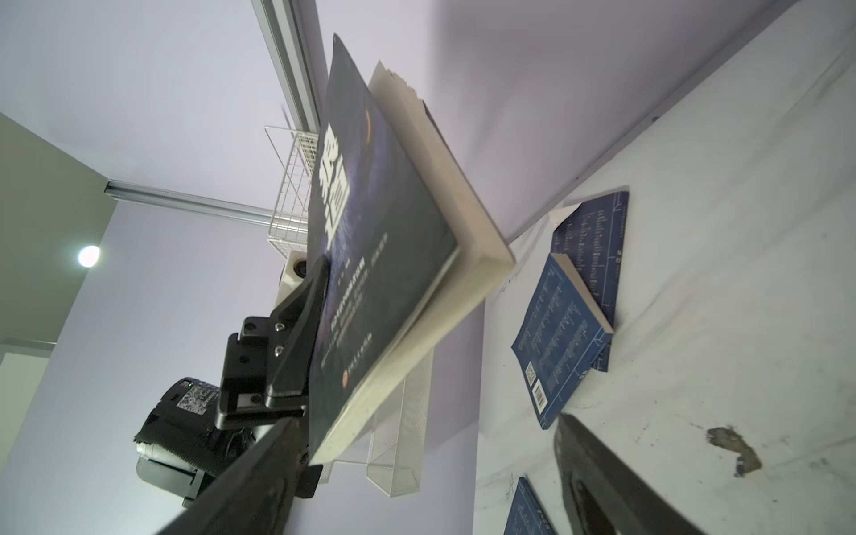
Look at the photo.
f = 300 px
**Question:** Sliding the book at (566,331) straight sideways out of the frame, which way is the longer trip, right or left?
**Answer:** left

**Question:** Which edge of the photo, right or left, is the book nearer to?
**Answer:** right

